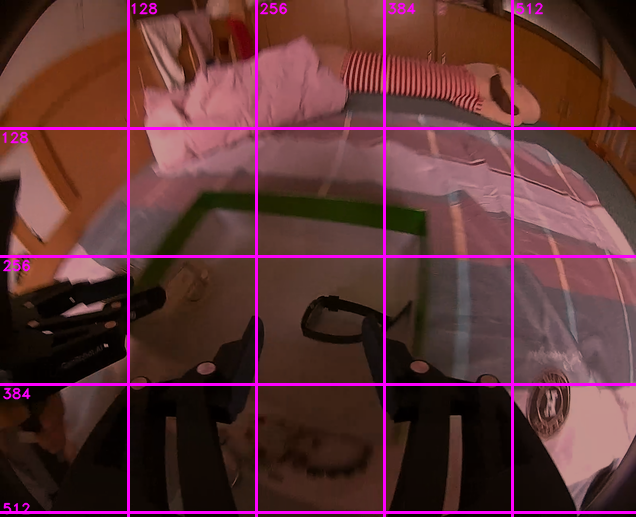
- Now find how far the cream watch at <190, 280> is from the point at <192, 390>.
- The segment joining the point at <192, 390> and the cream watch at <190, 280> has a length of 8.2 inches.
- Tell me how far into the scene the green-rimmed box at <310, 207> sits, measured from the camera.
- Measured from the camera, the green-rimmed box at <310, 207> is 10.3 inches away.
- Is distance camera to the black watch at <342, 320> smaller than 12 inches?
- Yep.
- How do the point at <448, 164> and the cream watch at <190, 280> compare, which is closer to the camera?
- The point at <448, 164> and the cream watch at <190, 280> differ in depth, and the closer of them is the cream watch at <190, 280>.
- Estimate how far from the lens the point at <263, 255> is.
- The point at <263, 255> appears at a camera distance of 11.8 inches.
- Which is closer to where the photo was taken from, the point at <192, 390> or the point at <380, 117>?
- Between the point at <192, 390> and the point at <380, 117>, the one closer to the camera is the point at <192, 390>.
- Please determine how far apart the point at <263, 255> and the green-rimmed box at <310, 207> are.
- The green-rimmed box at <310, 207> lies at a distance from the point at <263, 255> of about 3.4 inches.
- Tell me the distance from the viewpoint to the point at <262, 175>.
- The point at <262, 175> is at a depth of 16.7 inches.
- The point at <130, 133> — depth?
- By my estimate, the point at <130, 133> is 18.0 inches from the camera.
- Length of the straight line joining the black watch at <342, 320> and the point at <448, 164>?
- The distance of the black watch at <342, 320> from the point at <448, 164> is about 14.5 inches.
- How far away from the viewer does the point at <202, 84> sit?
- By my estimate, the point at <202, 84> is 18.6 inches from the camera.
